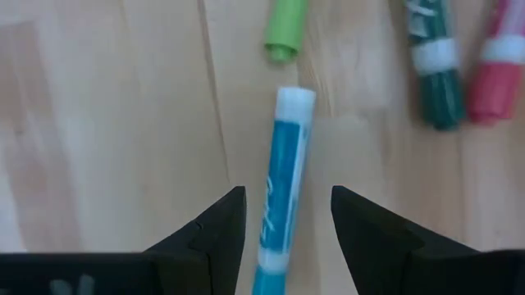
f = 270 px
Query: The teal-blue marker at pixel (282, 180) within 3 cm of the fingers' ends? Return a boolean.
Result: true
